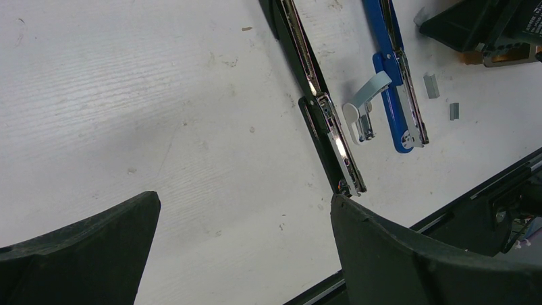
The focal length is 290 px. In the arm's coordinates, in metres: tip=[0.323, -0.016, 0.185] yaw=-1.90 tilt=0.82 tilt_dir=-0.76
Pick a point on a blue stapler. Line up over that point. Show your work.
Blue stapler: pixel (389, 60)
Going straight down, the gripper lands at: (183, 157)
Gap right in the picture ≈ 0.263 m
Gap up in the picture ≈ 0.116 m
Picture right, in the arm's axes = (cos(yaw), sin(yaw)) = (cos(-1.90), sin(-1.90)) = (-0.323, -0.946)
Picture up, in the arm's axes = (-sin(yaw), cos(yaw)) = (0.946, -0.323)
Move = gap right × picture right + gap up × picture up = 0.263 × (-0.323, -0.946) + 0.116 × (0.946, -0.323) = (0.025, -0.286) m
Target = tip + move = (0.323, -0.016) + (0.025, -0.286) = (0.348, -0.302) m
Length of the move = √(0.025² + (-0.286)²) = 0.287 m
Lined up to begin with (within 0.02 m)? 0.287 ≥ 0.02, so no
